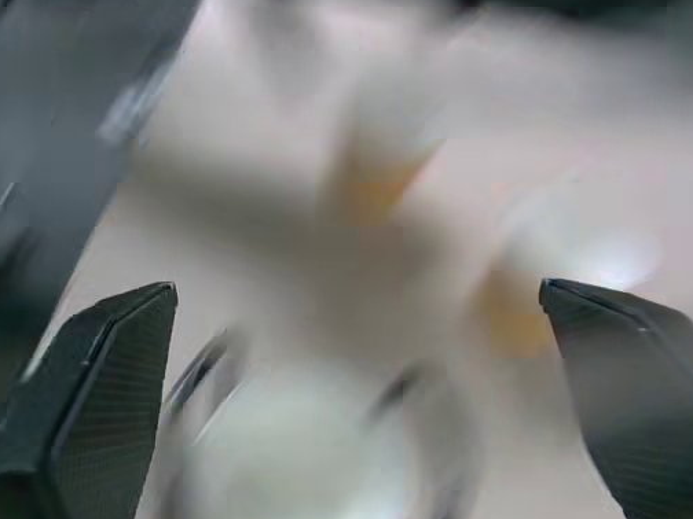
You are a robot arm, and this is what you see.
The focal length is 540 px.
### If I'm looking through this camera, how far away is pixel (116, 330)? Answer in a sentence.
The camera depth at pixel (116, 330) is 7.3cm.

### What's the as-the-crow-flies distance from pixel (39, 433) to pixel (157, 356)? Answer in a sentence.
The straight-line distance between pixel (39, 433) and pixel (157, 356) is 3.4cm.

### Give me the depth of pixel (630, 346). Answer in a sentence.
Pixel (630, 346) sits 7.9cm from the camera.

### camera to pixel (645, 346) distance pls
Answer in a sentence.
Pixel (645, 346) lies at roughly 7.6cm from the camera.

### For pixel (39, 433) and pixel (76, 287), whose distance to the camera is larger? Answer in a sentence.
Seen from the camera, of pixel (39, 433) and pixel (76, 287) the further one is pixel (76, 287).

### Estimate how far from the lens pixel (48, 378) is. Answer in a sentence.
Pixel (48, 378) sits 6.4cm from the camera.

